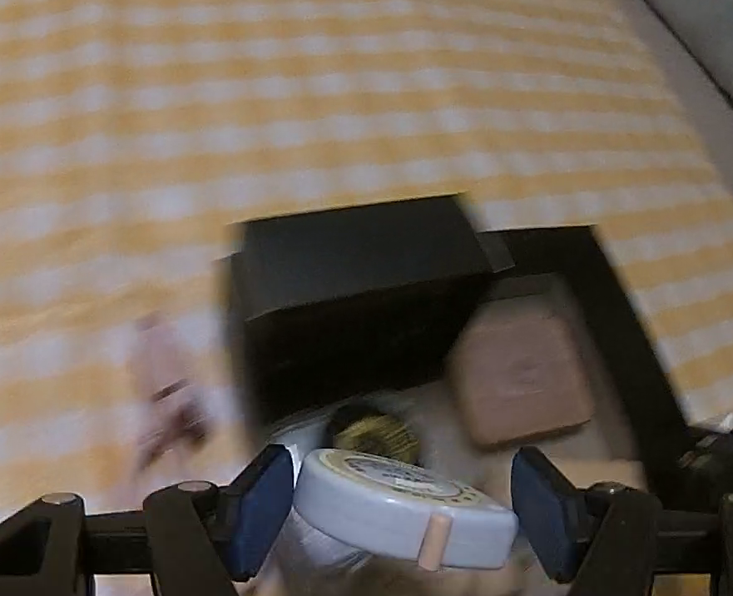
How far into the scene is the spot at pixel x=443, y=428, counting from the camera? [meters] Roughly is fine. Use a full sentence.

The spot at pixel x=443, y=428 lies at roughly 0.30 m from the camera.

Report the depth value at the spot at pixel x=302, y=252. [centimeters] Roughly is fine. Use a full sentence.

From where the picture was taken, the spot at pixel x=302, y=252 is about 22 cm away.

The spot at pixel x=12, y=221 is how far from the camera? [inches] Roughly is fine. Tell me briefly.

The spot at pixel x=12, y=221 sits 11 in from the camera.

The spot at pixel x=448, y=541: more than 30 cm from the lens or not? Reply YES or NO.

NO

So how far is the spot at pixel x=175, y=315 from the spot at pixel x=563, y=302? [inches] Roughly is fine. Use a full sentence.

The actual distance between the spot at pixel x=175, y=315 and the spot at pixel x=563, y=302 is close to 8 in.

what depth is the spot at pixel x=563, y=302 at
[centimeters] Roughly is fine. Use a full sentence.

From the lens, the spot at pixel x=563, y=302 is about 34 cm away.

